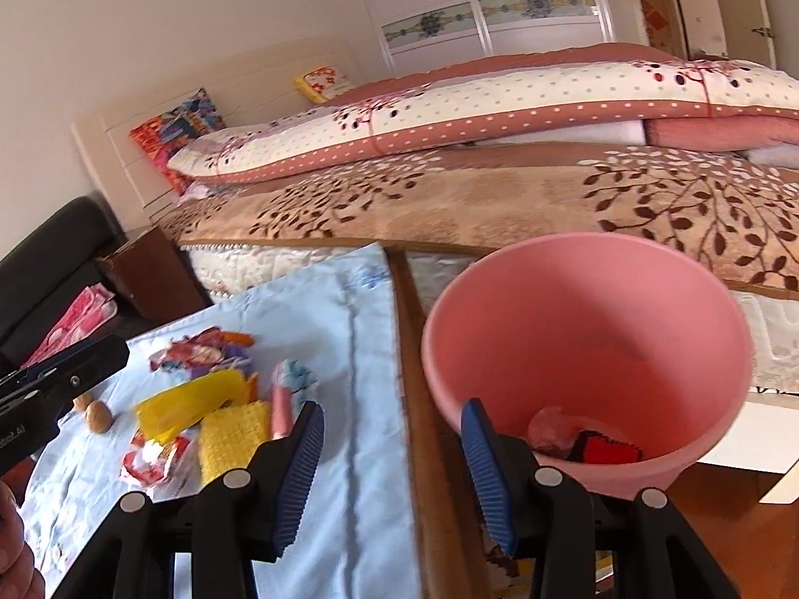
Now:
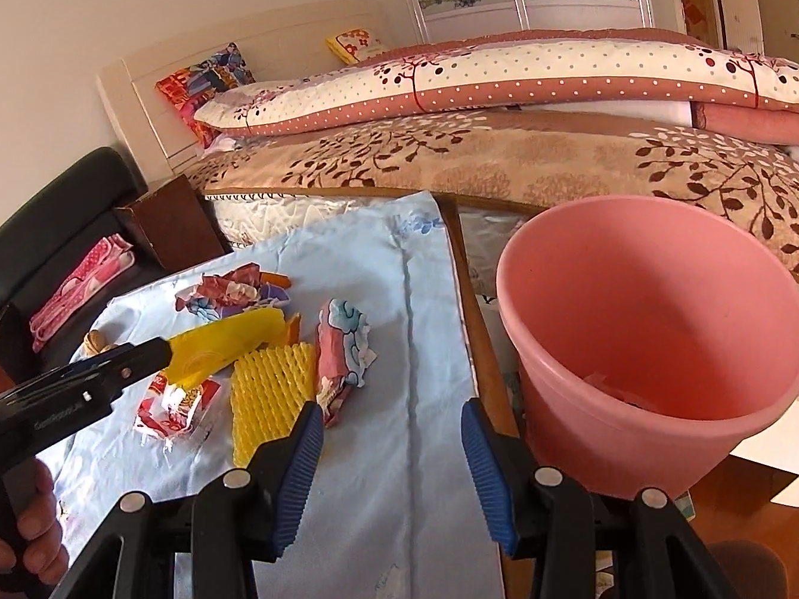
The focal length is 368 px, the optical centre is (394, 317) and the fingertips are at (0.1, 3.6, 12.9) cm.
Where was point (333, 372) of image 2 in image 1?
[283, 428]
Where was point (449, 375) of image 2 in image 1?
[384, 427]
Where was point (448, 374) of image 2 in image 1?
[383, 426]
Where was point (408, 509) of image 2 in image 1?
[345, 548]
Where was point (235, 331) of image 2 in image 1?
[200, 392]
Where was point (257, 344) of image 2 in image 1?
[221, 403]
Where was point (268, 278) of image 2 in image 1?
[232, 337]
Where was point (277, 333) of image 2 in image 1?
[238, 392]
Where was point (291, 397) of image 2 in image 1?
[249, 450]
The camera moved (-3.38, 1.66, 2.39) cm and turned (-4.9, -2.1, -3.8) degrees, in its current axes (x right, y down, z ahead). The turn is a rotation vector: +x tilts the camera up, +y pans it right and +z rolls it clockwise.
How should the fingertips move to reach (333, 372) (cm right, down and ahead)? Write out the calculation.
Match in image 1: (283, 428)
Lens distortion: too large to triangulate
Depth ~ 20.9 cm
Right of the camera = (x - centre x) * depth / focal length = (333 - 394) * 20.9 / 368 = -3.5 cm
Down from the camera = (y - centre y) * depth / focal length = (372 - 317) * 20.9 / 368 = 3.1 cm
From the fingertips = (right, down, depth) - fingertips = (-3.5, 3.1, 20.9) - (0.1, 3.6, 12.9) = (-3.6, -0.5, 8.0) cm
Would closing now pinch that exact spot? no
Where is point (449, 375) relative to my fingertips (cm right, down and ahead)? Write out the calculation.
Match in image 1: (384, 427)
Lens distortion: small
With the camera's turn undone = (384, 427) rotated by (4.9, 2.1, 3.8) degrees = (391, 393)
Shift in x = 391 - 449 = -58 px
Pixels from centre = 391 - 394 = -3 px
Depth = (focal length * move right - pixels from centre * move ahead) / shift = (368 * (-3.38) - (-3) * 2.39) / (-58) = (-1243.84 - (-7.17)) / (-58) = -1236.67 / (-58) = 21.3 cm
Right of the camera = (x - centre x) * depth / focal length = (449 - 394) * 21.3 / 368 = 3.2 cm
Down from the camera = (y - centre y) * depth / focal length = (375 - 317) * 21.3 / 368 = 3.4 cm
From the fingertips = (right, down, depth) - fingertips = (3.2, 3.4, 21.3) - (0.1, 3.6, 12.9) = (3.1, -0.2, 8.4) cm
Would closing now pinch that exact spot? no
